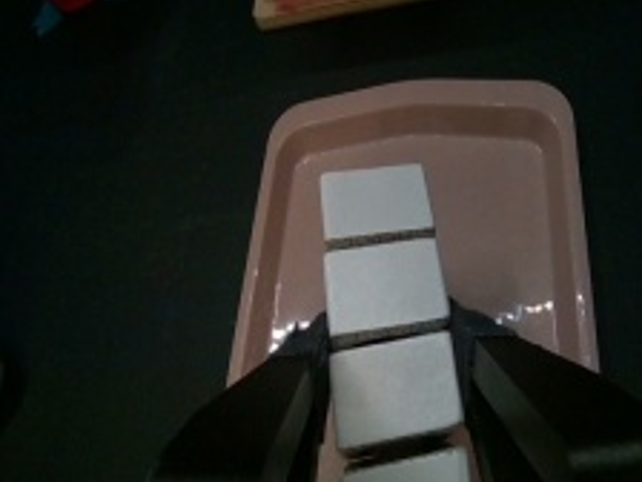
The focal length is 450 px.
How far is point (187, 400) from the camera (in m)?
0.20
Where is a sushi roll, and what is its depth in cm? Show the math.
Location: (391, 383)
Endpoints: (333, 404), (457, 379)
Apparent size = √((457 − 333)² + (404 − 379)²) = 126 px
Real size ≈ 3.4 cm
Depth = focal length × real size / apparent size = 450 × 3.4 / 126 = 12.1 cm
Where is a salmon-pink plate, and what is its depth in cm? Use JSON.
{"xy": [545, 225], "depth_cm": 19.9}
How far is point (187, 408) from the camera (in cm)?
20.4
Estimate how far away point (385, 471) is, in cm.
11.5
